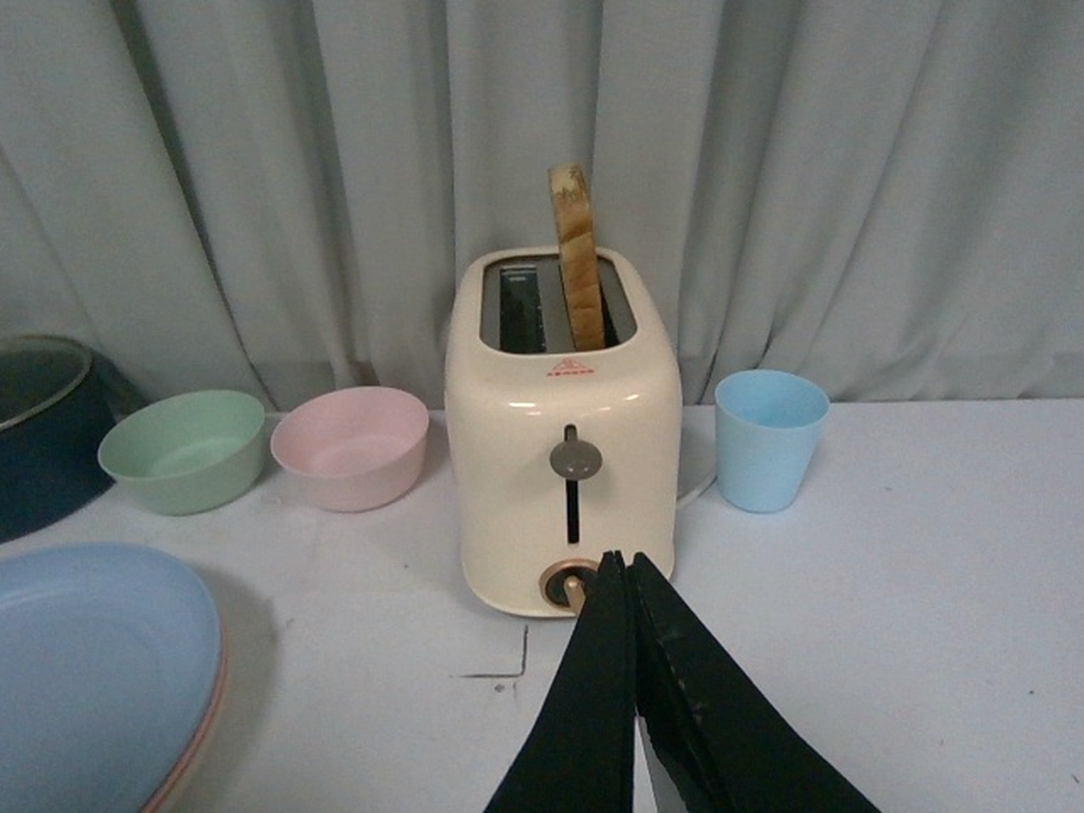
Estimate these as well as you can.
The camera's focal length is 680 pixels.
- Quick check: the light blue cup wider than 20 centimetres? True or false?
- False.
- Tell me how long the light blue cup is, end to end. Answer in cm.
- ~10.1 centimetres.
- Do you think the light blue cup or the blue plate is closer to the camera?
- The blue plate.
